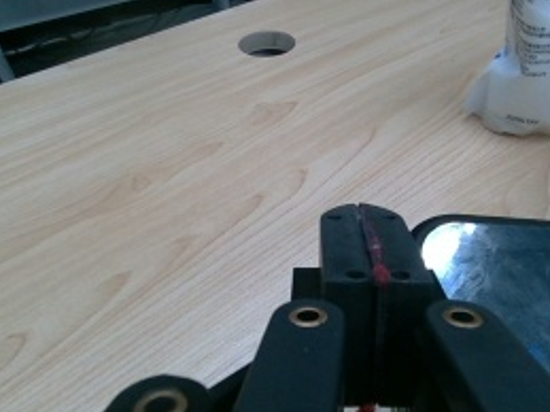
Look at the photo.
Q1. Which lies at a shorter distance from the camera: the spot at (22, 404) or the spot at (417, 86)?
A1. spot at (22, 404)

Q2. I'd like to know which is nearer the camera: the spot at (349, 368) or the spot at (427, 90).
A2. spot at (349, 368)

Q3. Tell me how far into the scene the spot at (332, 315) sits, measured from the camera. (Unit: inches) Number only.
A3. 2.7

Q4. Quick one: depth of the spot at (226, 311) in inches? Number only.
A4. 8.5

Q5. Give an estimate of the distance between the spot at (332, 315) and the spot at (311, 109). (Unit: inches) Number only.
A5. 10.8

